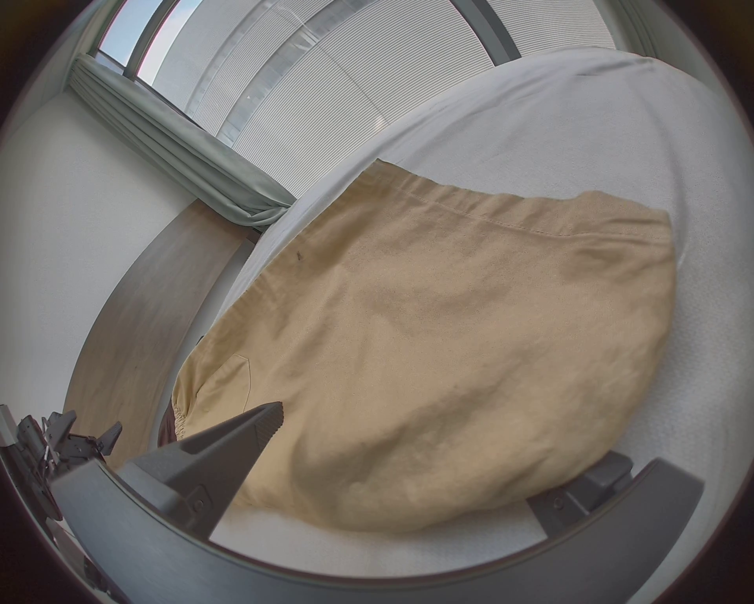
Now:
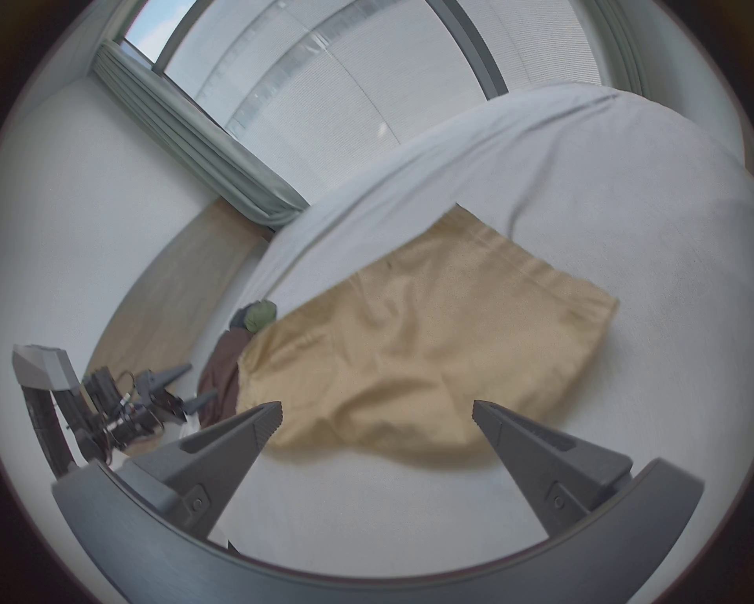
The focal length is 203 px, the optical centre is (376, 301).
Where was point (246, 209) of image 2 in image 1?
[225, 210]
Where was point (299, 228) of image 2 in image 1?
[281, 227]
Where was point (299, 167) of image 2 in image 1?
[282, 157]
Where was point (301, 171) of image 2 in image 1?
[284, 161]
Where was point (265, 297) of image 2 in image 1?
hidden
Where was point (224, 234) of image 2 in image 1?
[201, 240]
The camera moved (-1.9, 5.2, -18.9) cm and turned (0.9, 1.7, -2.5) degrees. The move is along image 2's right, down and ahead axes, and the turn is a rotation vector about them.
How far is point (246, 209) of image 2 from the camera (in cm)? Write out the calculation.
Same point in image 1: (225, 210)
Lens distortion: too large to triangulate
Depth by eye ≈ 108.0 cm
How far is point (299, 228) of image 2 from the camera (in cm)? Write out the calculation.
Same point in image 1: (281, 227)
Lens distortion: too large to triangulate
Depth by eye ≈ 93.9 cm
